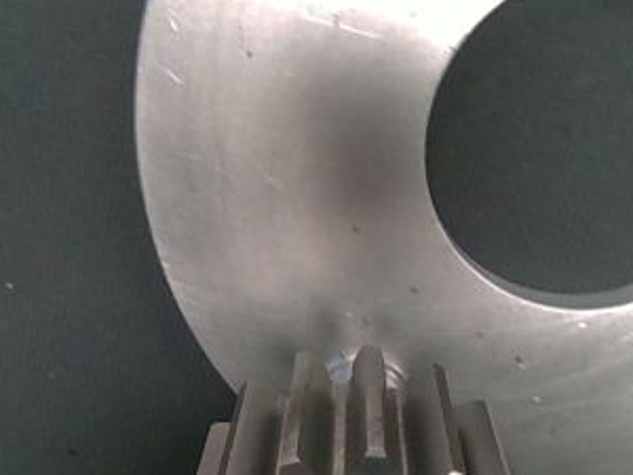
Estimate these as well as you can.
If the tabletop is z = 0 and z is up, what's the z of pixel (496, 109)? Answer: 0.0 cm
